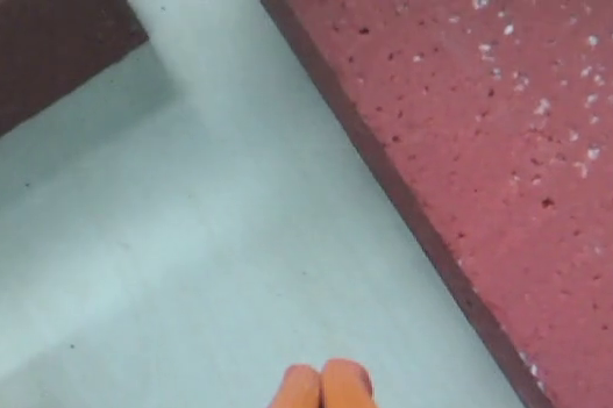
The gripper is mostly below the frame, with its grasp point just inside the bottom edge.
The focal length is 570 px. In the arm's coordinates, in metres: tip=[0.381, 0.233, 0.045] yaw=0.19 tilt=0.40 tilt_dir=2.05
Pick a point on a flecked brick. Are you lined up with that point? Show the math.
Flecked brick: pixel (23, 51)
Spot straight below the gripper: (343, 361)
Gap right in the image ≈ -0.088 m
Gap up in the image ≈ 0.087 m
Image right, in the arm's axes = (cos(yaw), sin(yaw)) = (cos(0.19), sin(0.19)) = (0.982, 0.189)
Image up, in the arm's axes = (-sin(yaw), cos(yaw)) = (-0.189, 0.982)
Move = gap right * image right + gap up * image up = -0.088 * (0.982, 0.189) + 0.087 * (-0.189, 0.982) = (-0.103, 0.069) m
New position = tip + move = (0.381, 0.233) + (-0.103, 0.069) = (0.278, 0.302) m
Length of the move = sqrt((-0.103)^2 + 0.069^2) = 0.124 m
Lined up (within 0.02 m)? 0.124 >= 0.02, so no
